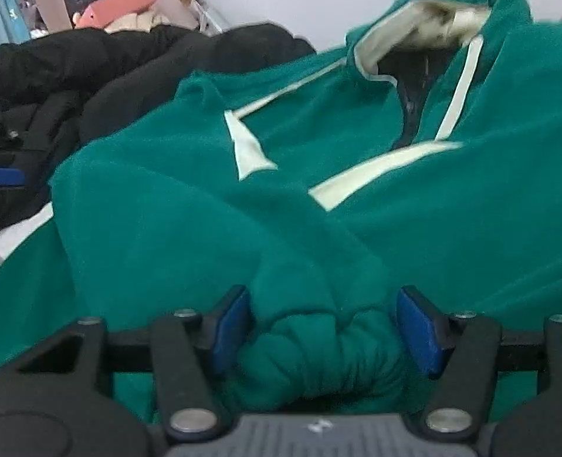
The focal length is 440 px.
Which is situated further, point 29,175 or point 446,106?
point 29,175

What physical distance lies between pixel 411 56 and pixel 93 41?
1.784ft

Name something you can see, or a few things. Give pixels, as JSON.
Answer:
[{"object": "green hoodie", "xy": [433, 192]}]

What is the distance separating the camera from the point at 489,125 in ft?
0.975

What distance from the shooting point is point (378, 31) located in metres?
0.416

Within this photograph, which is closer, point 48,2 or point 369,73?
point 369,73

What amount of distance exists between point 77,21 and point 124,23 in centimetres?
22.1

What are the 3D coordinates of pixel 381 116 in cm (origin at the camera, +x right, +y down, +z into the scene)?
(9.5, -10.6, 39.6)

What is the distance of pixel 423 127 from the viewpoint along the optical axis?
1.156ft

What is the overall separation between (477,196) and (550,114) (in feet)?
0.354

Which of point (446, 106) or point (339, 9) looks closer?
point (446, 106)

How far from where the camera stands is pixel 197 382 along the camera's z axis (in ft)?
0.235

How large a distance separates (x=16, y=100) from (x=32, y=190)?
0.559 feet

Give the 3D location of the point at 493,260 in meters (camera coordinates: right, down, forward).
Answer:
(0.109, 0.018, 0.206)

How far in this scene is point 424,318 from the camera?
0.351 ft

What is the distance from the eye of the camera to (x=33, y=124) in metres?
0.571

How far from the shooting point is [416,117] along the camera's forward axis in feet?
1.211

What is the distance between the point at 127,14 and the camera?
5.633 feet
